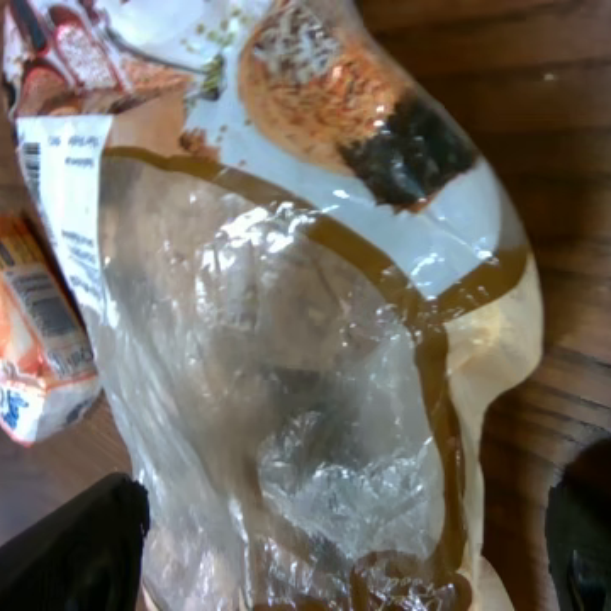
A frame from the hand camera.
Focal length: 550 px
<question>Approach-axis distance from fingertips to the snack bag near (11, 314), please.
(A) 19.4 centimetres
(B) 4.6 centimetres
(C) 9.5 centimetres
(D) 2.2 centimetres</question>
<answer>C</answer>
<question>What's the lateral misalignment of the snack bag near (11, 314) relative to the jaws?
(A) 11.9 centimetres right
(B) 11.9 centimetres left</question>
<answer>B</answer>
